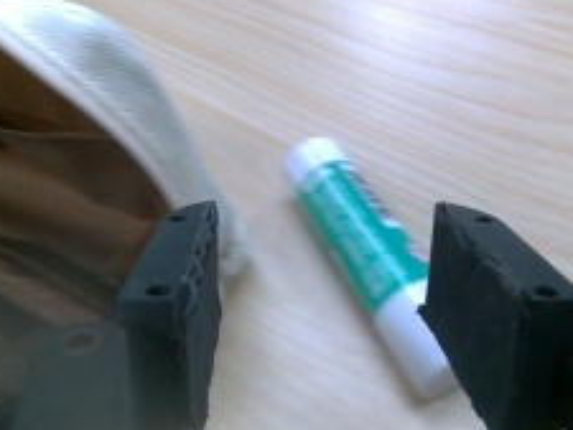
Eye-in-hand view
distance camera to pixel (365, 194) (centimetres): 19.1
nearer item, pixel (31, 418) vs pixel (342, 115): pixel (31, 418)
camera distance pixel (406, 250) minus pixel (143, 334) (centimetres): 10.3
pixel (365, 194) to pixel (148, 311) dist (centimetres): 12.9
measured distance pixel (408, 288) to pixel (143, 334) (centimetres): 11.0
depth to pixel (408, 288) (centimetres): 16.7
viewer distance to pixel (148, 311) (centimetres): 7.1
